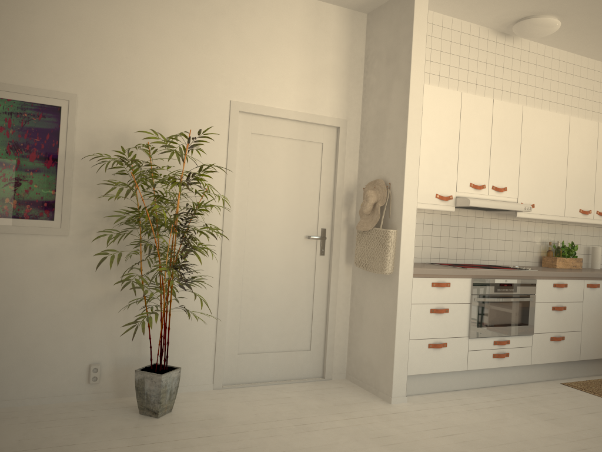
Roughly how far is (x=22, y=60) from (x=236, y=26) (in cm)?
140

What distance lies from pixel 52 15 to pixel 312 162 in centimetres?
197

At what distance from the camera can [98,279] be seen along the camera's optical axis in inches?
130

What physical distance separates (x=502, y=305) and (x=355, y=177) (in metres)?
1.52

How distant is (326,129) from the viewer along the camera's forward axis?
13.3 feet

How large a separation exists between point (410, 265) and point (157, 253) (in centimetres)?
170

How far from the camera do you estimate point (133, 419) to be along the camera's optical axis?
3030 mm

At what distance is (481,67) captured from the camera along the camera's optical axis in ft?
14.0

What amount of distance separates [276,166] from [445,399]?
208cm

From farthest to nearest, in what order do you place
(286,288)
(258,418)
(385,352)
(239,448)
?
(286,288), (385,352), (258,418), (239,448)

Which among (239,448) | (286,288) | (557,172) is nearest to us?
(239,448)

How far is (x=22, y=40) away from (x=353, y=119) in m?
2.32

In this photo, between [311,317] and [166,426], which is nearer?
[166,426]

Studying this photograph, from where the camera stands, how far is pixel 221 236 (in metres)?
3.66

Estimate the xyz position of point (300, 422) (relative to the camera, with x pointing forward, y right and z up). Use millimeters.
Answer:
(3131, -5, -1204)

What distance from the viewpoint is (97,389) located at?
10.9ft

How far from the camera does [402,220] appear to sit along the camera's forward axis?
359cm

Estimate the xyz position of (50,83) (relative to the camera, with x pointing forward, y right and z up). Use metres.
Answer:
(3.17, -1.53, 0.84)

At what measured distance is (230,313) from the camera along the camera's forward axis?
147 inches

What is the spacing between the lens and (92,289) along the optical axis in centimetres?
330

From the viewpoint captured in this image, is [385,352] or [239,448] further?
[385,352]

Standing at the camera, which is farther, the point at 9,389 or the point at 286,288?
the point at 286,288

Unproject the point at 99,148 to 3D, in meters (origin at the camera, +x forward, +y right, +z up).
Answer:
(3.30, -1.28, 0.47)
